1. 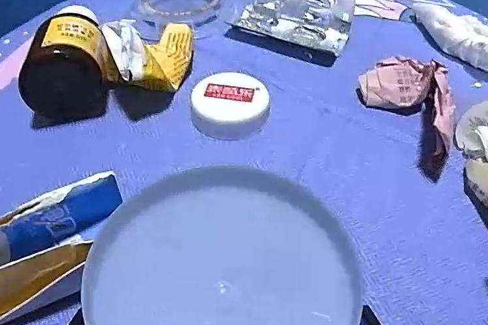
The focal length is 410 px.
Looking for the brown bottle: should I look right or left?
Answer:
left
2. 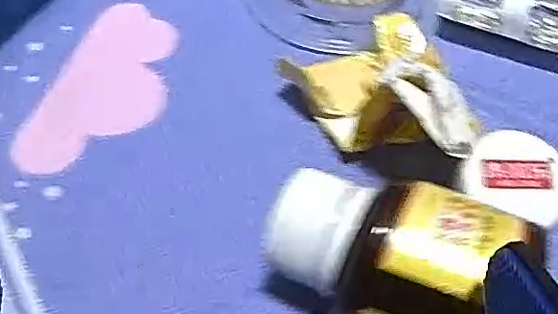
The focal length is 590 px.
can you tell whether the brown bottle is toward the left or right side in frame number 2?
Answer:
right
